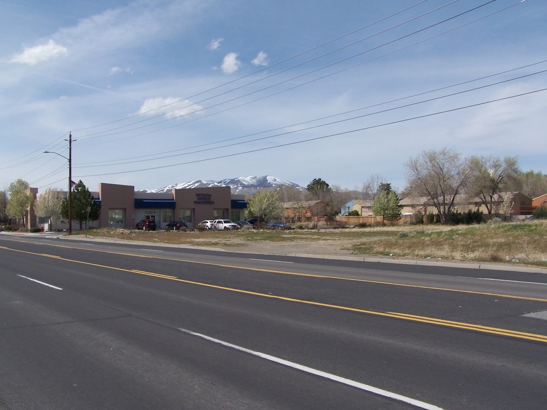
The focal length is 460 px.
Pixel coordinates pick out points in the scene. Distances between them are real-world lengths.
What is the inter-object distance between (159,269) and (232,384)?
1247cm

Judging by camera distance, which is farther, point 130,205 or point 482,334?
point 130,205

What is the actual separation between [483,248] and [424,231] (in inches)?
411

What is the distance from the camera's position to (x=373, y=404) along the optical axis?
473 centimetres

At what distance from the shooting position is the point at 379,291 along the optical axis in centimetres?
1180

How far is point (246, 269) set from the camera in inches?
679

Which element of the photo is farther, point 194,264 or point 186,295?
point 194,264

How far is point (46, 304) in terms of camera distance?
10.6m

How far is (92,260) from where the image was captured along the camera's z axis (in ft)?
70.8

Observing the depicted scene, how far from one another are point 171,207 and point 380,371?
69153 mm

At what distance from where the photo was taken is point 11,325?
336 inches

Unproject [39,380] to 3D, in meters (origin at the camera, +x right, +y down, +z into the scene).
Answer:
(-2.83, 2.13, 5.62)

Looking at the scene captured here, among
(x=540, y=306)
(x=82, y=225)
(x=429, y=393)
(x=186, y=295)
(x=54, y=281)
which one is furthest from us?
(x=82, y=225)

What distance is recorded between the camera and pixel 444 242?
2502cm

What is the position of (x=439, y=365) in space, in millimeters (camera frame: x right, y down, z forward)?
(2110, 2040, 5914)

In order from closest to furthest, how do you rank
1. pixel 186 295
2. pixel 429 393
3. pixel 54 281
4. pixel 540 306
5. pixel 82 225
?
pixel 429 393, pixel 540 306, pixel 186 295, pixel 54 281, pixel 82 225

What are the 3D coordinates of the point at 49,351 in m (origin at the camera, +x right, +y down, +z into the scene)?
(-3.27, 2.15, 6.79)

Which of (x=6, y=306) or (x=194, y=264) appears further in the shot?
(x=194, y=264)

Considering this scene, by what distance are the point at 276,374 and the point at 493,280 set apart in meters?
10.4

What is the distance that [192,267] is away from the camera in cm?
1803

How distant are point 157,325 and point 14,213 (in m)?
82.0

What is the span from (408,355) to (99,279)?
36.9 ft

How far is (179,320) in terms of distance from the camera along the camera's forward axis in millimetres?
8695
